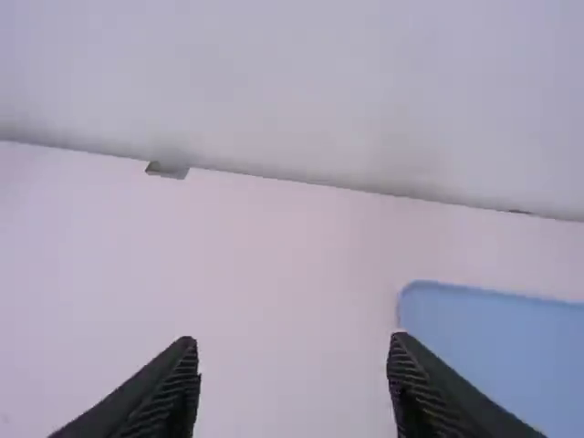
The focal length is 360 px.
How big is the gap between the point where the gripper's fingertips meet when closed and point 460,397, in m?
0.044

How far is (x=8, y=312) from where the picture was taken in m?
0.391

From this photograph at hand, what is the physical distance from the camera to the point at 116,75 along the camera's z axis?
503 mm

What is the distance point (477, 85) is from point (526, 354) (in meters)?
0.331

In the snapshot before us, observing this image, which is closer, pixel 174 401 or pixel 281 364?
pixel 174 401

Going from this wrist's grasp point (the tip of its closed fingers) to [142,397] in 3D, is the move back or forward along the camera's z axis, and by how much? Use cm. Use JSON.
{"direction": "back", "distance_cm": 3.2}

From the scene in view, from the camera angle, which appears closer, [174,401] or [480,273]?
[174,401]

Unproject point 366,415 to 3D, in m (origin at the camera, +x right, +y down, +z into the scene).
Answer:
(0.073, 0.192, 0.354)

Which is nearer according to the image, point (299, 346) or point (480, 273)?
point (299, 346)

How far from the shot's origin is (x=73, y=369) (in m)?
0.359

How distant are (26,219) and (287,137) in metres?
0.377

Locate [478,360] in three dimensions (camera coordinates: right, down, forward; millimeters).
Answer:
(208, 155, 398)

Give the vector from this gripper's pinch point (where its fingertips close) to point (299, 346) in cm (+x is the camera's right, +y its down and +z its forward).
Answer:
(0.7, 10.1, 30.1)

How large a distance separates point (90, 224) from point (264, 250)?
0.237 meters

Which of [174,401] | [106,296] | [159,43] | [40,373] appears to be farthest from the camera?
[159,43]

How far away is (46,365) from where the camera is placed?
1.178ft

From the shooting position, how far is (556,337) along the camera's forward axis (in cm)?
42.5

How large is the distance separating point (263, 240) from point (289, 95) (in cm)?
20.3

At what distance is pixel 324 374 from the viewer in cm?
37.8

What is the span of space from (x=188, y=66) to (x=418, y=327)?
1.466 ft

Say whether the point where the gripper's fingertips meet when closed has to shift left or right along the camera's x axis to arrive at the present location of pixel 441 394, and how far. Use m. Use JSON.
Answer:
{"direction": "right", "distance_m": 0.026}

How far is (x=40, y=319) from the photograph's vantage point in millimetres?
389

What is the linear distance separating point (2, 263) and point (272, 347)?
344 millimetres

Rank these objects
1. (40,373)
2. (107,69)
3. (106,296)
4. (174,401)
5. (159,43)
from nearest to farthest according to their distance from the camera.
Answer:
(174,401) → (40,373) → (106,296) → (159,43) → (107,69)

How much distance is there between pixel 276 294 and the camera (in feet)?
1.429

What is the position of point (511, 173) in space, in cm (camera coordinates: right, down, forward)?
(32.9, -7.5, 53.5)

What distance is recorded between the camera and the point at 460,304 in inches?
17.44
